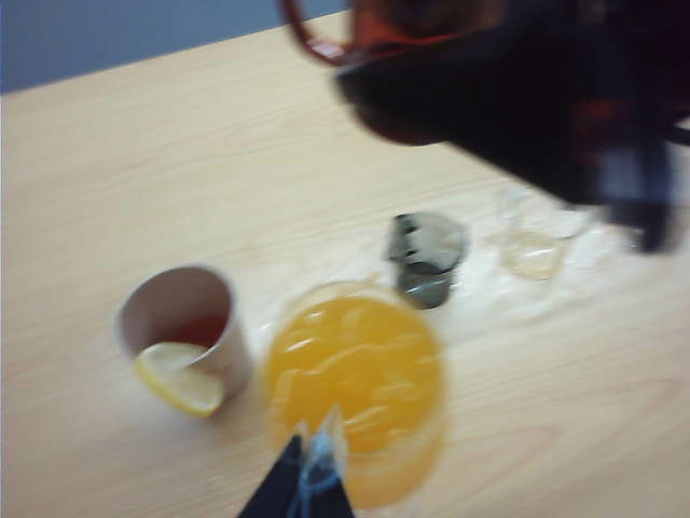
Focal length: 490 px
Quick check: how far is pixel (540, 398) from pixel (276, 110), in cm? The distance is about 40 cm.
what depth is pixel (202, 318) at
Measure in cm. 36 cm from the camera.
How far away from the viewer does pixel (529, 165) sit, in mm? Approximately 141 mm.
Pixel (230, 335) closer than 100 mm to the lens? no
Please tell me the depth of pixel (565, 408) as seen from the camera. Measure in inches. I'd say 14 in.
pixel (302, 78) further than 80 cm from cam no
